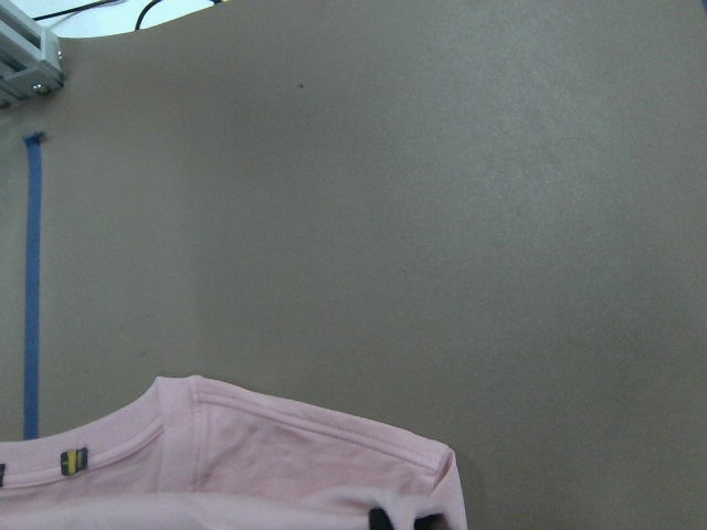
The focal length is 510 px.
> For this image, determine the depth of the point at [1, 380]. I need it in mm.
about 301mm
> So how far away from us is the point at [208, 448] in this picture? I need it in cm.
about 26.0cm
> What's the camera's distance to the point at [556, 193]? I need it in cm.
about 25.0cm
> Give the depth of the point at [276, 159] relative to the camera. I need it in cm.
about 29.3cm
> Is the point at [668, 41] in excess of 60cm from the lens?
no
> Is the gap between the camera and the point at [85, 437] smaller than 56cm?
yes
